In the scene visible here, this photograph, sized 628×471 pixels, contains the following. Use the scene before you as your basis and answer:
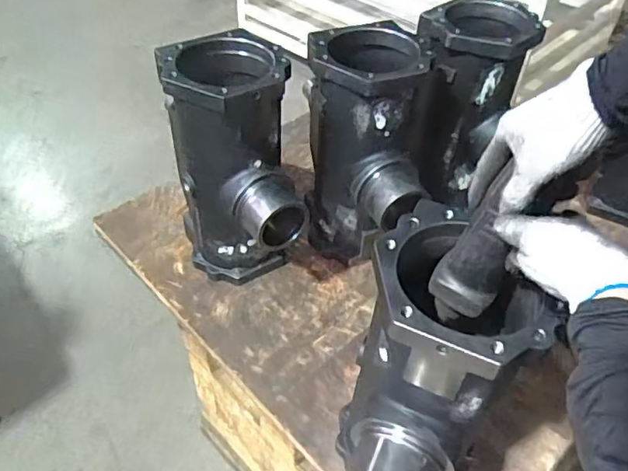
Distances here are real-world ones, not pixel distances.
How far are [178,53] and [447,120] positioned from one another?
19.65 inches

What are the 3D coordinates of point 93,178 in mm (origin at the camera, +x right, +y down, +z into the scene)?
(-848, -220, 2075)

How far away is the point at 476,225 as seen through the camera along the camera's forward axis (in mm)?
518

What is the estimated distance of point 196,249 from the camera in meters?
1.05

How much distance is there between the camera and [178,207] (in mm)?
1170

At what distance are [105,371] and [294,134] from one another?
0.81 meters

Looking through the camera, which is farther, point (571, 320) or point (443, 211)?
point (443, 211)

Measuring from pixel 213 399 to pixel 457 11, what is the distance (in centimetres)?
91.0

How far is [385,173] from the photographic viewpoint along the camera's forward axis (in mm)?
889

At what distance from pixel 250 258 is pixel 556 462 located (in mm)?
607

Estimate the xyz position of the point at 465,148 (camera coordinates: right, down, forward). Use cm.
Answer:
(29.4, -16.8, 104.2)

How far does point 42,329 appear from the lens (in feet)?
5.01

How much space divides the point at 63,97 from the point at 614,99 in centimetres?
251.2

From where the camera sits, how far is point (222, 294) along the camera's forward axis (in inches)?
40.18

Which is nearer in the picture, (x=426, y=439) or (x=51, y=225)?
(x=426, y=439)

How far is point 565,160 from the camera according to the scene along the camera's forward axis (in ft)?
1.32

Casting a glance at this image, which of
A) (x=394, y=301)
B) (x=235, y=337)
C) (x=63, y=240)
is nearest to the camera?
(x=394, y=301)

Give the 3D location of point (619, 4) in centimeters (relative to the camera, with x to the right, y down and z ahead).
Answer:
(127.2, -96.5, 224.5)

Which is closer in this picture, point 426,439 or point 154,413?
point 426,439

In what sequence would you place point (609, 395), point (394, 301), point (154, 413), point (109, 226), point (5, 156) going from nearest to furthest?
point (609, 395), point (394, 301), point (109, 226), point (154, 413), point (5, 156)

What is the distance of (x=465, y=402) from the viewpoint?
55.1cm

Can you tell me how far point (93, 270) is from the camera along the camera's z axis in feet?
5.55

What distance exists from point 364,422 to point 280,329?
0.38 m
